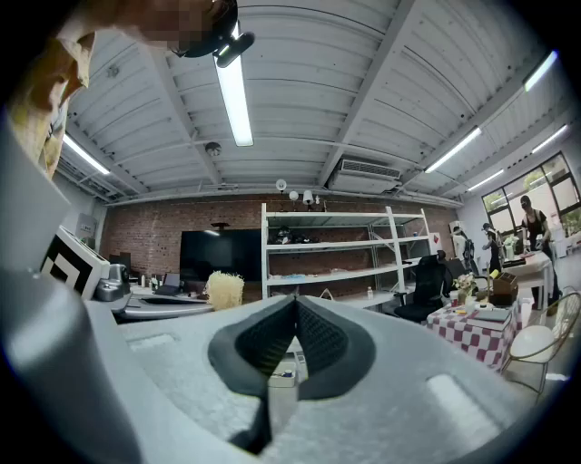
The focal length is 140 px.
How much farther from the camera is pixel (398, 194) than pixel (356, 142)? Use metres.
0.89 metres
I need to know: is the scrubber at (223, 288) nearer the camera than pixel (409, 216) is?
Yes
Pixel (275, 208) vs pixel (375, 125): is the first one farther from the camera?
Yes
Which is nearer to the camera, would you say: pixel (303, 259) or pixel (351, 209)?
Pixel (303, 259)
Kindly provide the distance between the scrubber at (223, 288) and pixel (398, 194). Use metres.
3.75 metres
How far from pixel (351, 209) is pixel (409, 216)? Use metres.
1.14 metres
